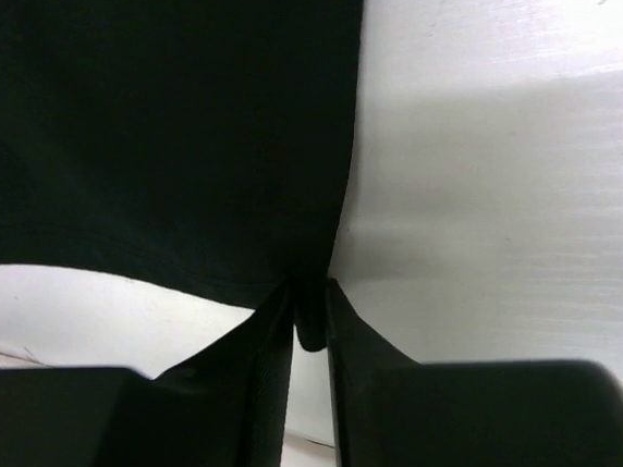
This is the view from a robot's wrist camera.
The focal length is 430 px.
Point (316, 287) appears at a camera distance of 152 millimeters.
The range from the camera to point (557, 298) is 117 millimeters.
Looking through the camera, point (309, 8) is about 115 millimeters away.
The z-distance from the camera to point (43, 29) is 161 millimeters.
